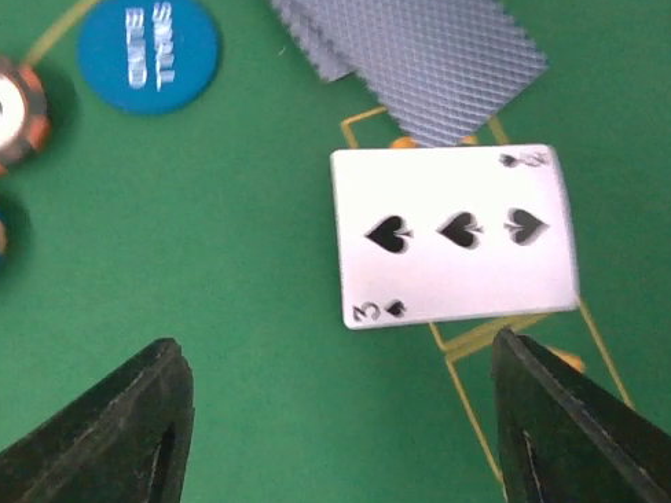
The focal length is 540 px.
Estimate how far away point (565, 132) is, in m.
0.209
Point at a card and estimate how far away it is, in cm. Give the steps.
Position in the image: (455, 234)
Endpoints: (448, 149), (461, 317)
Size in pixels = √((461 - 448)² + (317 - 149)²) = 169 px
Physical size ≈ 6.0 cm
Distance = focal length · physical size / size in pixels = 540 · 6.0 / 169 = 19.2 cm
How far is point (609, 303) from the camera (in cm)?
19.6
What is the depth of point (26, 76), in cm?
17.3
